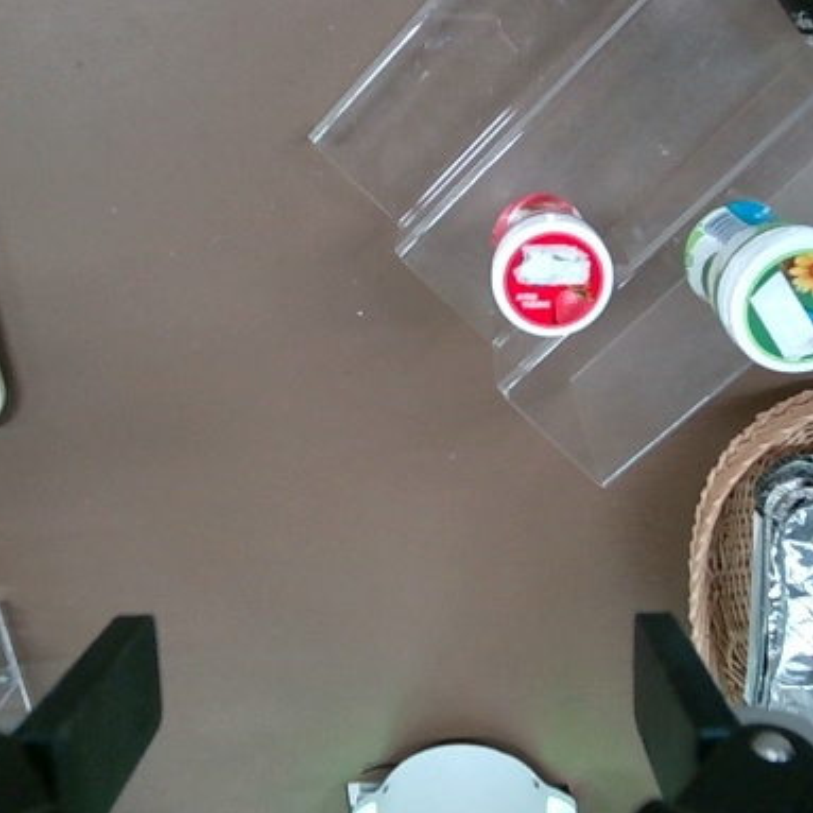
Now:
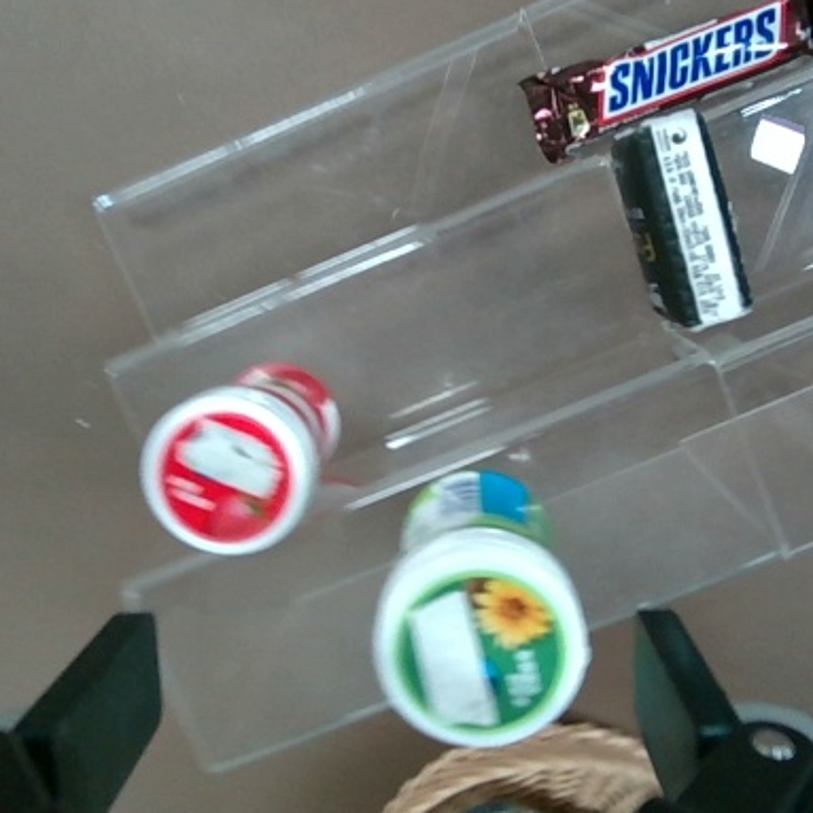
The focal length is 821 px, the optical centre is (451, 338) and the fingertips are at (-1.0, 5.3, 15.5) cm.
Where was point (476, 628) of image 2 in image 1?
[797, 291]
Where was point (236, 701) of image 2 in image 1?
[606, 432]
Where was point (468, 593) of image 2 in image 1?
[784, 271]
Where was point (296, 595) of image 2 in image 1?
[619, 347]
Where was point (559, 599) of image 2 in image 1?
out of view
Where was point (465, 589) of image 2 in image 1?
[781, 269]
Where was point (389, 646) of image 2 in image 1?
[743, 326]
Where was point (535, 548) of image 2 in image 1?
[810, 228]
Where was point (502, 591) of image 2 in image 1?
[805, 261]
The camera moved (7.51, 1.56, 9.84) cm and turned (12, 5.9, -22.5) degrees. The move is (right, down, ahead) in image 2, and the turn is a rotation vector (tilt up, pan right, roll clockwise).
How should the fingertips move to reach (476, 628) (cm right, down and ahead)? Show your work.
Same point in image 1: (797, 291)
Lens distortion: small
Corrected for the turn = (797, 291) rotated by (-12, -5.9, 22.5) degrees = (669, 578)
Shift in x = 669 - 476 = 193 px
Pixels from centre = 669 - 451 = 218 px
Depth = (focal length * move right - pixels from centre * move ahead) / shift = (821 * 7.51 - 218 * 9.84) / 193 = (6165.71 - 2145.12) / 193 = 4020.59 / 193 = 20.8 cm
Right of the camera = (x - centre x) * depth / focal length = (476 - 451) * 20.8 / 821 = 0.6 cm
Down from the camera = (y - centre y) * depth / focal length = (628 - 338) * 20.8 / 821 = 7.3 cm
Offset = (right, down, depth) - fingertips = (0.6, 7.3, 20.8) - (-1.0, 5.3, 15.5) = (1.6, 2.0, 5.3) cm
Between the fingers? no
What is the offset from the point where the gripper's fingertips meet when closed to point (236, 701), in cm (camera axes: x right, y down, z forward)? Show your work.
Same point in image 1: (606, 432)
Lens distortion: small
Corrected for the turn = (606, 432) rotated by (-12, -5.9, 22.5) degrees = (444, 646)
Shift in x = 444 - 236 = 208 px
Pixels from centre = 444 - 451 = -7 px
Depth = (focal length * move right - pixels from centre * move ahead) / shift = (821 * 7.51 - (-7) * 9.84) / 208 = (6165.71 - (-68.88)) / 208 = 6234.59 / 208 = 30.0 cm
Right of the camera = (x - centre x) * depth / focal length = (236 - 451) * 30.0 / 821 = -7.9 cm
Down from the camera = (y - centre y) * depth / focal length = (701 - 338) * 30.0 / 821 = 13.3 cm
Offset = (right, down, depth) - fingertips = (-7.9, 13.3, 30.0) - (-1.0, 5.3, 15.5) = (-6.9, 8.0, 14.5) cm
Between the fingers? no
